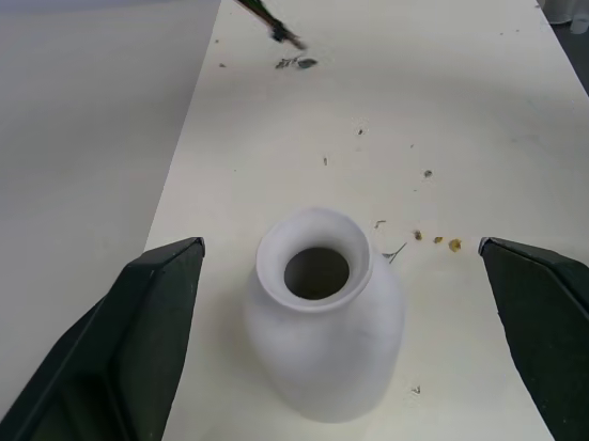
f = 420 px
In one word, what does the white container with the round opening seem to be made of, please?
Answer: Ceramic
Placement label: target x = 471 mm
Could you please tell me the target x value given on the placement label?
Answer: The target x value is 471 mm.
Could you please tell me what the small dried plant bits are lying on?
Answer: The white surface
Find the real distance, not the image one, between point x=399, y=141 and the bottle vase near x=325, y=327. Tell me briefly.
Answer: Measured point to point, point x=399, y=141 and the bottle vase near x=325, y=327 are 24.0 cm apart.
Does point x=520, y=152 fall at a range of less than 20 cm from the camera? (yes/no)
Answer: no
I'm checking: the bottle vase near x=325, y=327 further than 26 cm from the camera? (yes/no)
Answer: no
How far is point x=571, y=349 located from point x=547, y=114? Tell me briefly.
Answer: From point x=571, y=349 to point x=547, y=114 it is 35.9 cm.
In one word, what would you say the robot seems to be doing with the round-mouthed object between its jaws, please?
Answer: Grasping
